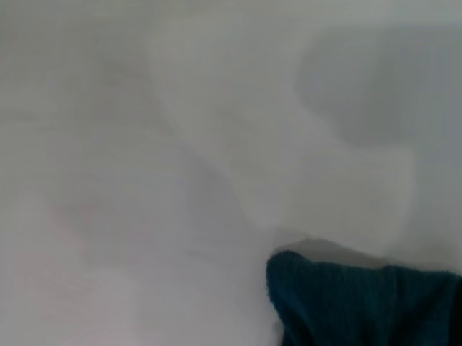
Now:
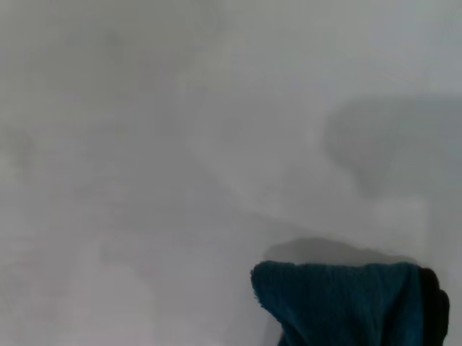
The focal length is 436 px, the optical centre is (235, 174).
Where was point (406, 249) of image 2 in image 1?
[357, 232]
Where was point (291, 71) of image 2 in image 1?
[217, 33]
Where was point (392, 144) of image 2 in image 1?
[337, 113]
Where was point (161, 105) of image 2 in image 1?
[62, 84]
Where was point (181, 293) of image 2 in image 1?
[103, 305]
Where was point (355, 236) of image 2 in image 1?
[299, 222]
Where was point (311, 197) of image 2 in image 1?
[248, 182]
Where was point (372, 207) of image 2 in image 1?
[317, 187]
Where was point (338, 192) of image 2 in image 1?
[278, 173]
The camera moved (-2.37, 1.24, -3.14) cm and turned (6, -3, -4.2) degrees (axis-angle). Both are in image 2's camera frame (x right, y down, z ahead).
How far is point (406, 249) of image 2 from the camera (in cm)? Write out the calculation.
In image 1: (357, 232)
Lens distortion: small
With the camera's turn undone = (357, 232) rotated by (-6, 3, 4.2) degrees = (378, 291)
Parallax in y = 291 - 249 = 42 px
Pixels from centre = 291 - 174 = 117 px
Depth = (focal length * move down - pixels from centre * move ahead) / parallax = (436 * 1.24 - 117 * (-3.14)) / 42 = (540.64 - (-367.38)) / 42 = 908.02 / 42 = 21.6 cm
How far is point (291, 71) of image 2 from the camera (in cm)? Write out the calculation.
In image 1: (217, 33)
Lens distortion: small
With the camera's turn undone = (217, 33) rotated by (-6, 3, 4.2) degrees = (248, 82)
Parallax in x = 248 - 291 = -43 px
Pixels from centre = 248 - 235 = 13 px
Depth = (focal length * move right - pixels from centre * move ahead) / parallax = (436 * (-2.37) - 13 * (-3.14)) / (-43) = (-1033.32 - (-40.82)) / (-43) = -992.5 / (-43) = 23.1 cm
